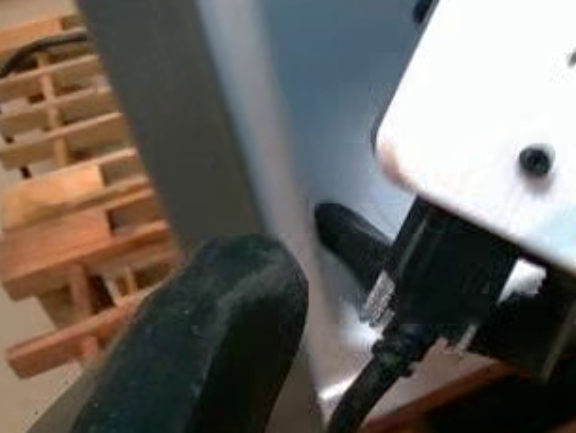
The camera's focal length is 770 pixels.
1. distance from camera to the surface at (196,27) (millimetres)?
about 158 millimetres
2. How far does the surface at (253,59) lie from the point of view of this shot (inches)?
about 6.7 inches
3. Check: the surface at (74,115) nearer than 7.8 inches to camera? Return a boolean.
false
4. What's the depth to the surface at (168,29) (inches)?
about 6.2 inches
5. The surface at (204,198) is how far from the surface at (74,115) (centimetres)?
about 32.3 centimetres
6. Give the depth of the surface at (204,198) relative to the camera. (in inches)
about 7.2 inches
